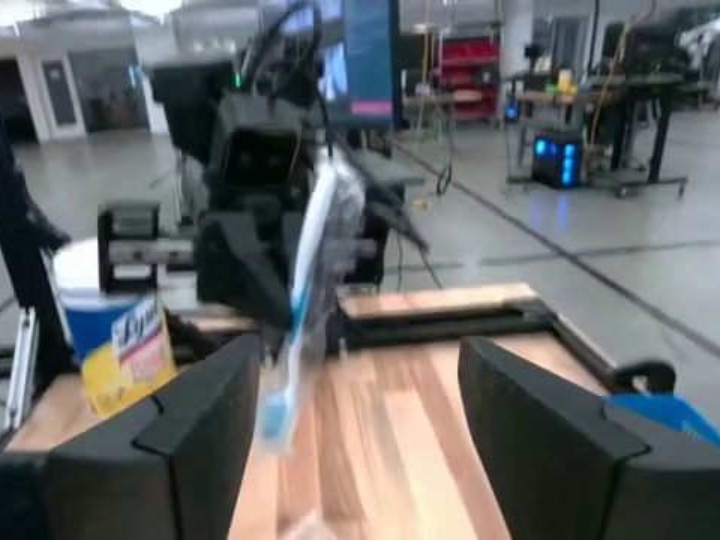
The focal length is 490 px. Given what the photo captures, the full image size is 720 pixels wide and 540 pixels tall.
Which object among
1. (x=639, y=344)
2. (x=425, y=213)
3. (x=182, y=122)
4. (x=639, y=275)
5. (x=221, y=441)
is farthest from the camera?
(x=425, y=213)

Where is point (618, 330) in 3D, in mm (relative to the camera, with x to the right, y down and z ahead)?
(1163, 276, 2316)

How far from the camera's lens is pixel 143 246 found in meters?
0.274

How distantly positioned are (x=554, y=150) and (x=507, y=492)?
4.864 meters

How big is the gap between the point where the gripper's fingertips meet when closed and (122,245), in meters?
0.214

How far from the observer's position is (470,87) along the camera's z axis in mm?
5709

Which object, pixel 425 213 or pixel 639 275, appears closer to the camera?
pixel 639 275

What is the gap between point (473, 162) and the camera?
5.559 m

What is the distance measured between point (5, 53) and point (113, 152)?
1.371 m

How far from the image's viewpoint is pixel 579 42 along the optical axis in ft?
16.694

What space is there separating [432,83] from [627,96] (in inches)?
86.28

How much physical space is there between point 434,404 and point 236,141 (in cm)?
42.6

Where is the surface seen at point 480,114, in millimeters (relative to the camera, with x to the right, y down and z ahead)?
(1390, -1811, 5850)

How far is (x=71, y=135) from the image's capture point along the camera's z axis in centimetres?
500.7

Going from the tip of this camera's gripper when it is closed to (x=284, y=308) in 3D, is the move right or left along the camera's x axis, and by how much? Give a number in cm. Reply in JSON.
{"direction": "left", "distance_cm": 3.8}

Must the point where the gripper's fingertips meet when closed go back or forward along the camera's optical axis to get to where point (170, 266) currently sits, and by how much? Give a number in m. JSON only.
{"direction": "forward", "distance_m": 0.176}

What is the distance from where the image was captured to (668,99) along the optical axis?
3.921 metres

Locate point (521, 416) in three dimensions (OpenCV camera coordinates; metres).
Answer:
(0.025, 0.023, 0.080)

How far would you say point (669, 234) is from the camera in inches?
133.67

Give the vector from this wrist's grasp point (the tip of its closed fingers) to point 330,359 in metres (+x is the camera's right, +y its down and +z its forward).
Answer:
(-0.043, 0.107, 0.580)

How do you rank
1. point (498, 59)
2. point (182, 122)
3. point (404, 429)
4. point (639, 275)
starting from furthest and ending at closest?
point (498, 59), point (639, 275), point (404, 429), point (182, 122)

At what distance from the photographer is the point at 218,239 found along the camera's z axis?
10.43 inches

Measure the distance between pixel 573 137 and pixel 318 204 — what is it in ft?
15.390

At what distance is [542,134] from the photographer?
4.607m

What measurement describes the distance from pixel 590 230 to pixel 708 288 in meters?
0.954

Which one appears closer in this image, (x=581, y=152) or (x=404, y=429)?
(x=404, y=429)

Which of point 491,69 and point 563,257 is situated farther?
point 491,69
